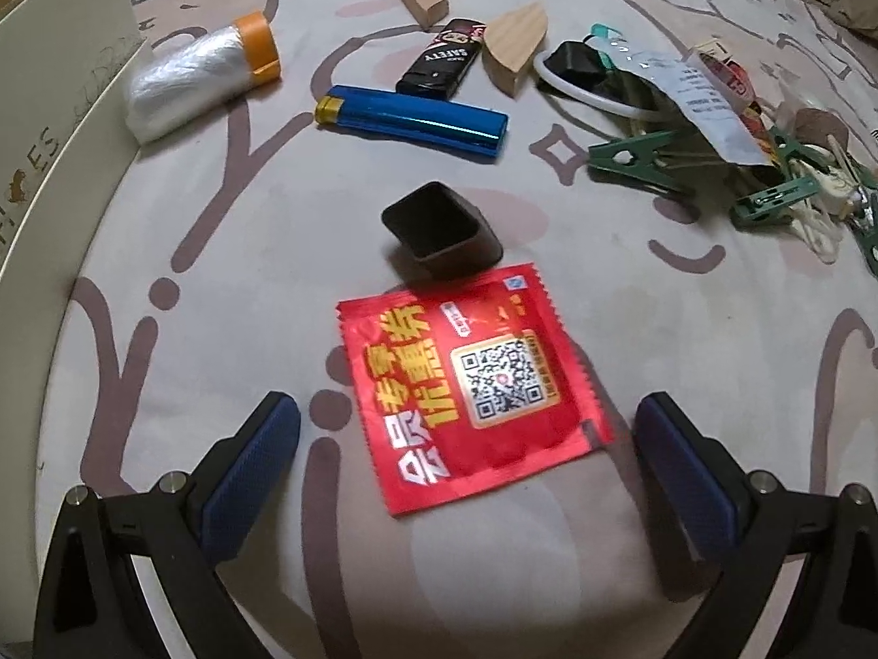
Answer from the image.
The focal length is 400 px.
Q: Which way, left or right, should the plastic-bag roll be dragged across the image to reach the blue lighter at (413, 121)? Return JSON.
A: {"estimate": "right"}
Q: As the image shows it, is the plastic-bag roll left or right of the black lighter at (441, 59)? Return JSON.
A: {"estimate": "left"}
Q: Would the black square cap at (439, 232) be too wide for fingers opened to 0.07 meters? Return JSON.
A: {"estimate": false}
Q: in the photo, does the red foil sachet have to go down or up to get to the plastic-bag roll? Return JSON.
A: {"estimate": "up"}
